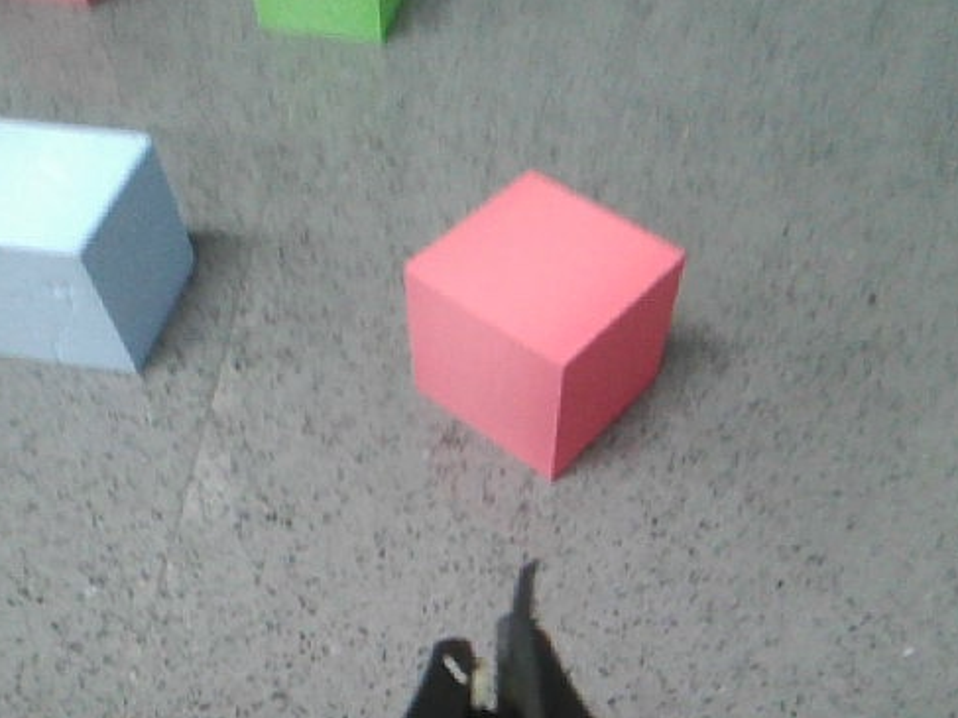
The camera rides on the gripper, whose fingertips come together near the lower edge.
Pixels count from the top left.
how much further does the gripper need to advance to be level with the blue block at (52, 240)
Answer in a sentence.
The remaining forward travel before the fingers are even with the blue block at (52, 240) is 20.2cm.
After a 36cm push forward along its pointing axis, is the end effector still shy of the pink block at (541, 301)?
nope
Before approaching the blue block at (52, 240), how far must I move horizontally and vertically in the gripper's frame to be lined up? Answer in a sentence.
In the gripper frame, pointing the fingers straight at the blue block at (52, 240) calls for a shift of 13.1cm left and 2.6cm up.
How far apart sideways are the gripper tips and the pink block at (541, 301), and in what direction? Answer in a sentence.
Measured sideways from the fingers, the position of the pink block at (541, 301) is 1.7cm right.
